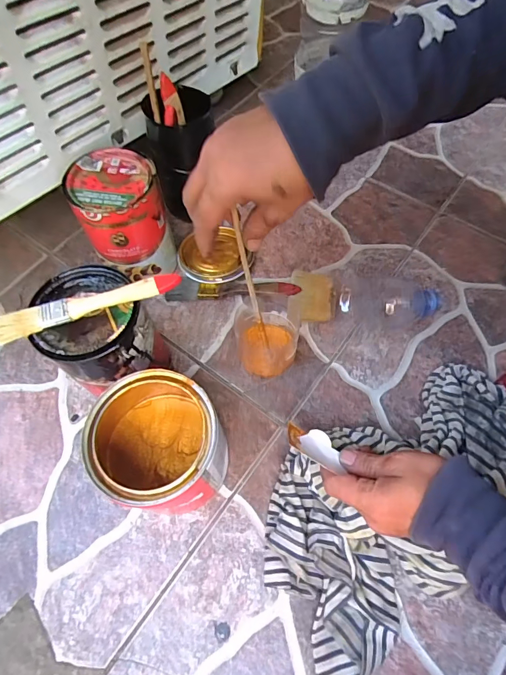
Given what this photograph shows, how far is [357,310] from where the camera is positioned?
50.6 cm

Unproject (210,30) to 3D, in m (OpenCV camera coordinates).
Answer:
(-0.058, -0.417, 0.539)

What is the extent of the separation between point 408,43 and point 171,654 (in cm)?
49.7

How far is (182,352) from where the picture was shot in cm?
48.7

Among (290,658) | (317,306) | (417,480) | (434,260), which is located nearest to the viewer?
(417,480)

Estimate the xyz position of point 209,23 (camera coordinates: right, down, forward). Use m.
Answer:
(-0.058, -0.421, 0.532)

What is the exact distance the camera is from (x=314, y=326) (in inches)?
19.64

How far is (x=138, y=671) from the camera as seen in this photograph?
35.3 centimetres

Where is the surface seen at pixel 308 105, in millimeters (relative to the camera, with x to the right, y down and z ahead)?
(33, -137, 233)

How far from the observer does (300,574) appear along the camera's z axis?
362mm

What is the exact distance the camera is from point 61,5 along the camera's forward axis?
1.253 ft

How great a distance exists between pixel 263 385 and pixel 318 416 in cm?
7.2

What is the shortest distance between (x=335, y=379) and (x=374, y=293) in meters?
0.136

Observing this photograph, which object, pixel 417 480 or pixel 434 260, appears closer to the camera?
pixel 417 480

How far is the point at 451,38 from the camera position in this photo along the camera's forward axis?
0.734 feet

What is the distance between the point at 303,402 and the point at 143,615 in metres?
0.259

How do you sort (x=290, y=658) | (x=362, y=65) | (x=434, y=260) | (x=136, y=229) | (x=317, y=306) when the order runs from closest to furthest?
(x=362, y=65)
(x=290, y=658)
(x=136, y=229)
(x=317, y=306)
(x=434, y=260)

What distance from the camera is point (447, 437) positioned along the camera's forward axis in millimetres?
380

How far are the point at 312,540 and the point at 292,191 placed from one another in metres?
0.305

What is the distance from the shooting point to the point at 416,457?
0.310m

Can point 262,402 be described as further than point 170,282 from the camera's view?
Yes

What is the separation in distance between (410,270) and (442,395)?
19.2cm

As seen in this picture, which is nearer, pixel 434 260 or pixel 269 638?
pixel 269 638
